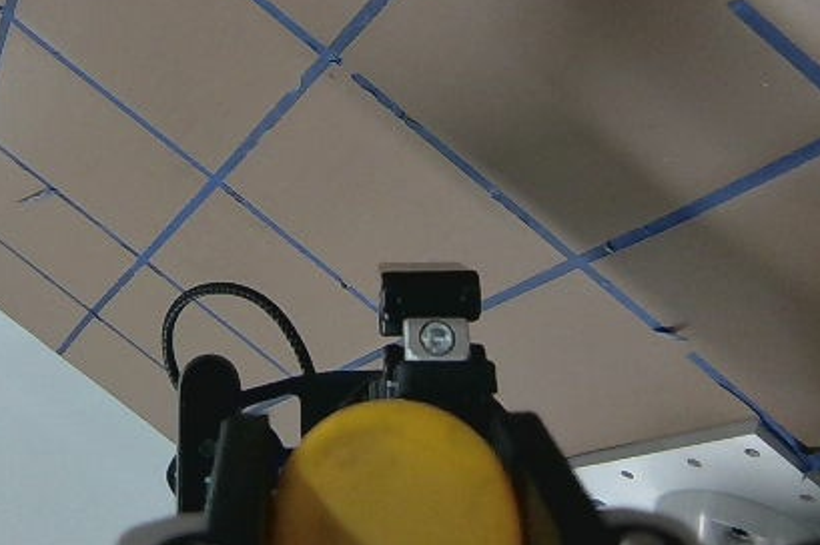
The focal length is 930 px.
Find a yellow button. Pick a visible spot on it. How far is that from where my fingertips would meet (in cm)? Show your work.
Where the fingertips would meet: pixel (384, 472), depth ≈ 16.0 cm
Yellow button: pixel (397, 515), depth ≈ 13.5 cm
Forward = object depth − fingertip depth = 13.5 − 16.0 = -2.5 cm
Right of the fingertips ≈ 0.0 cm
Down from the fingertips ≈ -0.3 cm
Straight-line distance = √(forward² + right² + down²) = √((-2.5)² + 0.0² + (-0.3)²) = 2.5 cm
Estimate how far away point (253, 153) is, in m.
0.79
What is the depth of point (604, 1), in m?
0.52
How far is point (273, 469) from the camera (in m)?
0.15
